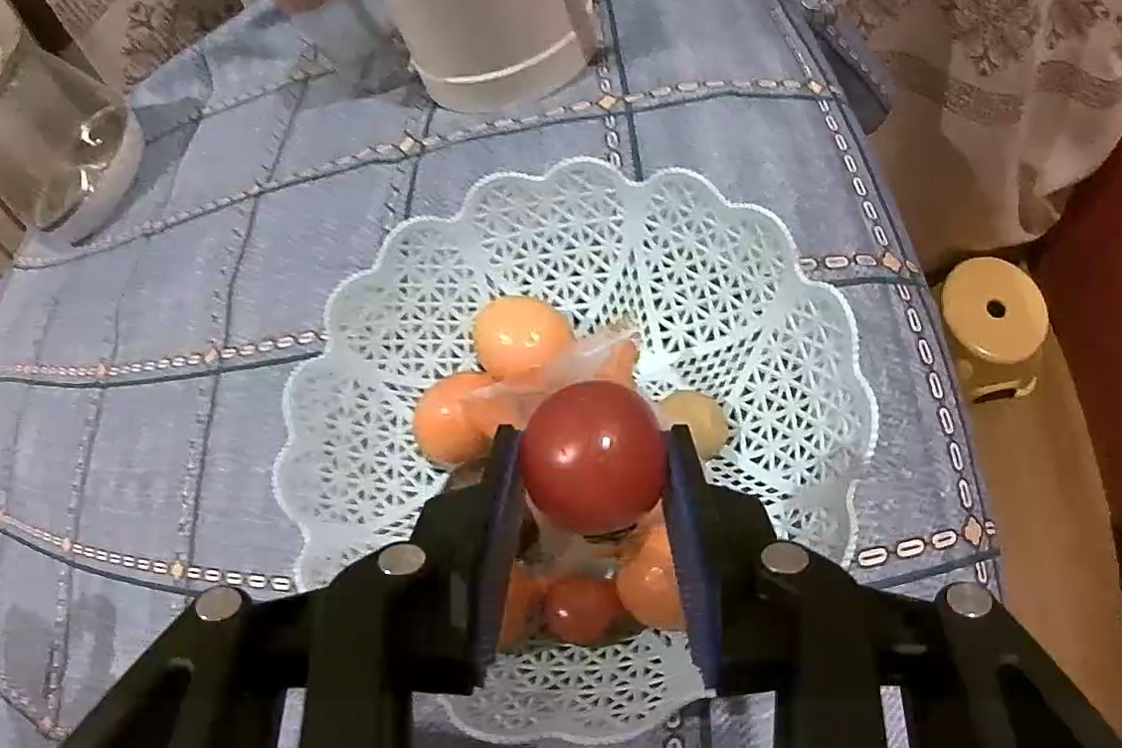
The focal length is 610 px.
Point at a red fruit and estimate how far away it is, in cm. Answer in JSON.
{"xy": [591, 459], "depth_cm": 10.6}
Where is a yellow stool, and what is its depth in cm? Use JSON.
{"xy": [994, 310], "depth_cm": 82.2}
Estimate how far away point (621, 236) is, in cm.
26.1
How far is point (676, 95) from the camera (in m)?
0.34
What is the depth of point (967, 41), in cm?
53.7
